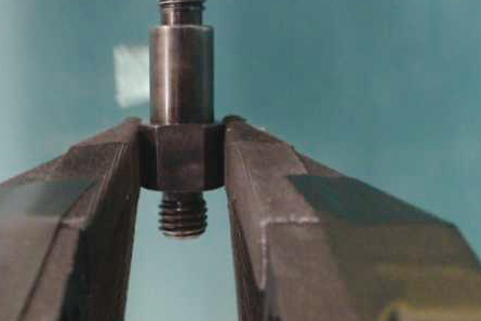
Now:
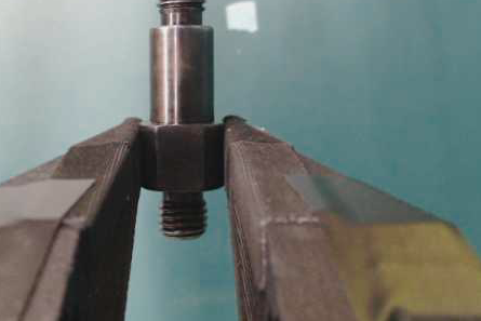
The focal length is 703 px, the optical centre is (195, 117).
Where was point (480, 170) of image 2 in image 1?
[391, 2]
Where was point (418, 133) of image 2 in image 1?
out of view
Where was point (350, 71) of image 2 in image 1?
out of view
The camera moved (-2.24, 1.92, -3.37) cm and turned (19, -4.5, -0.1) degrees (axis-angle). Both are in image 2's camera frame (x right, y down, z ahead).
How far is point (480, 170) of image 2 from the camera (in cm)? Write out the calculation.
In image 1: (391, 2)
Lens distortion: small
With the camera's turn undone = (391, 2) rotated by (-19, 4.5, 0.1) degrees = (453, 238)
Shift in y = 238 - 170 = 68 px
Pixels from centre = 238 - 117 = 121 px
Depth = (focal length * move down - pixels from centre * move ahead) / shift = (703 * 1.92 - 121 * (-3.37)) / 68 = (1349.76 - (-407.77)) / 68 = 1757.53 / 68 = 25.8 cm
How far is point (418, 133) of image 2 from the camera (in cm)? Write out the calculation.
In image 1: out of view, so can't triangulate
Depth: about 26.5 cm
